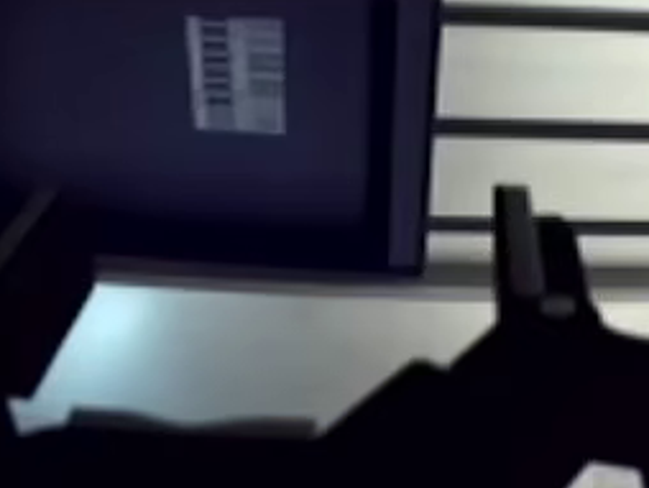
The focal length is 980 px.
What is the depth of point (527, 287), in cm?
13.0
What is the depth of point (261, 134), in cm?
37.6
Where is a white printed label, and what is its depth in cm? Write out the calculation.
Pixel: (233, 44)
Opposite edges: (192, 75), (284, 75)
Span in pixels = 284 - 192 = 92 px
Physical span ≈ 3.6 cm
Depth = focal length * physical span / span in pixels = 980 * 3.6 / 92 = 38.3 cm
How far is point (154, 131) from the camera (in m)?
0.376
